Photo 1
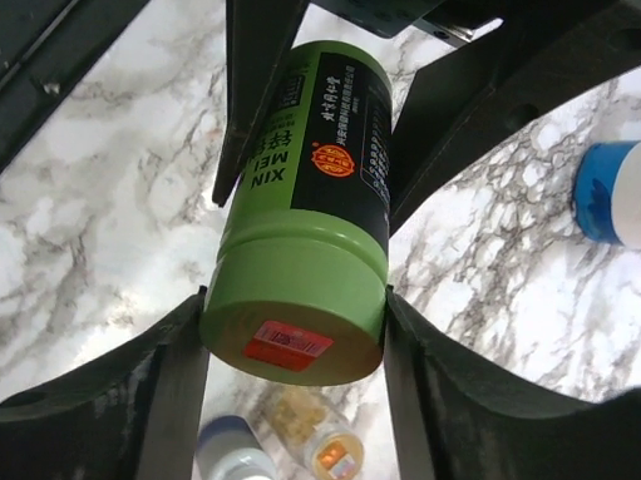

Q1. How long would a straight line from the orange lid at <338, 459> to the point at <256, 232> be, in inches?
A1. The distance is about 10.1 in.

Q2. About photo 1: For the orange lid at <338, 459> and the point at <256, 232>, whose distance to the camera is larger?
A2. The orange lid at <338, 459> is further.

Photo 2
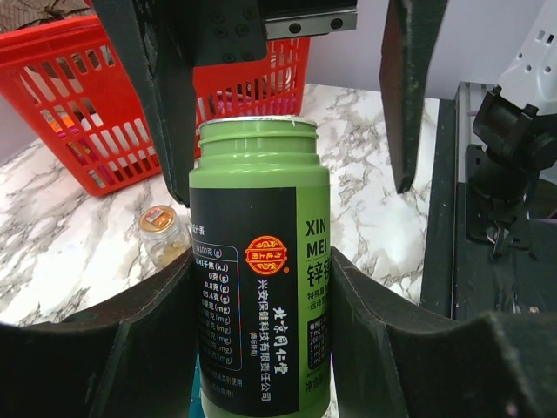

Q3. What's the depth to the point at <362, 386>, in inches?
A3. Somewhere near 3.1 in.

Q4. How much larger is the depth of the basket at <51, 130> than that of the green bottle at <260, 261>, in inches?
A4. It's 12.0 in farther away.

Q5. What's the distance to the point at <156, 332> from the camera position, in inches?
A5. Depth: 3.4 in.

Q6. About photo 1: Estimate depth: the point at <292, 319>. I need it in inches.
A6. About 4.6 in from the camera.

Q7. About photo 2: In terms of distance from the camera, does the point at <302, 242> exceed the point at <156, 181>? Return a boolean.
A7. false

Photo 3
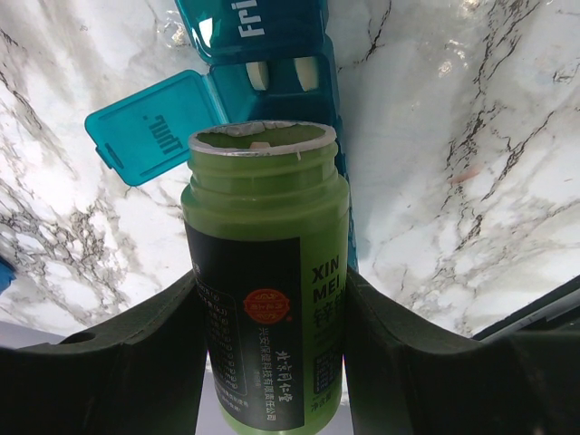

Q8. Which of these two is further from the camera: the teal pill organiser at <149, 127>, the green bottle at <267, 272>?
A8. The teal pill organiser is the more distant one.

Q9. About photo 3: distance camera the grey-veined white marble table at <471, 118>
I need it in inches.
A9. Maybe 5.1 in.

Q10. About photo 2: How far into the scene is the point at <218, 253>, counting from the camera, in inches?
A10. It's roughly 4.1 in from the lens.

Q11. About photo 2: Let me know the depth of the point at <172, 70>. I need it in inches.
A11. 5.4 in from the camera.

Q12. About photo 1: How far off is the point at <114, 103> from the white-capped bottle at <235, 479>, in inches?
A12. They're about 10.6 in apart.

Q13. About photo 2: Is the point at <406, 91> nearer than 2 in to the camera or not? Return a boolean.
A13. false

